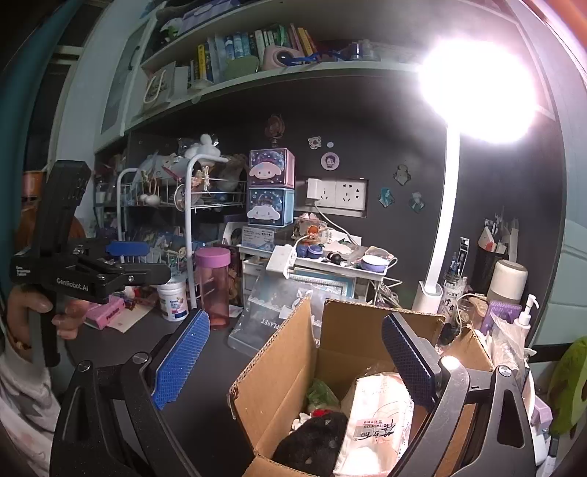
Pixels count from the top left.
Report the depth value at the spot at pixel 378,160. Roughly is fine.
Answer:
Approx. 511 millimeters
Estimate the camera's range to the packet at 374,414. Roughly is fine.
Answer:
Approx. 145 millimeters
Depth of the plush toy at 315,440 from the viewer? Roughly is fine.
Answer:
Approx. 138 millimeters
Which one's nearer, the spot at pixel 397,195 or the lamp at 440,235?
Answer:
The lamp at 440,235
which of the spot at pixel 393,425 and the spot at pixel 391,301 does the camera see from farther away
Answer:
The spot at pixel 391,301
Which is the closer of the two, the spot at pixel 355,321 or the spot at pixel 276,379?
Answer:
The spot at pixel 276,379
